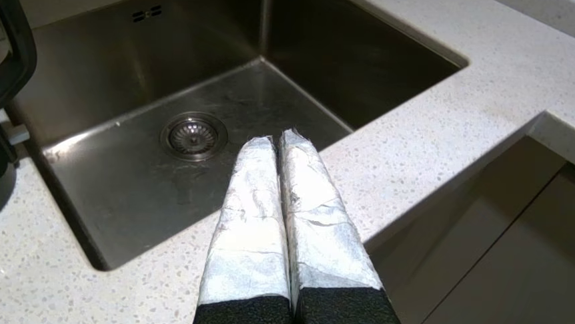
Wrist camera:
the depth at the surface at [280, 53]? 84.4 centimetres.
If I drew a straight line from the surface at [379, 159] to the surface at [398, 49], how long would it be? 26.9 centimetres.
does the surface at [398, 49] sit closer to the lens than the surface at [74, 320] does Nope.
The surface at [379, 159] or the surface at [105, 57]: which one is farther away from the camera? The surface at [105, 57].
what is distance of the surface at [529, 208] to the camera 61.6 centimetres.
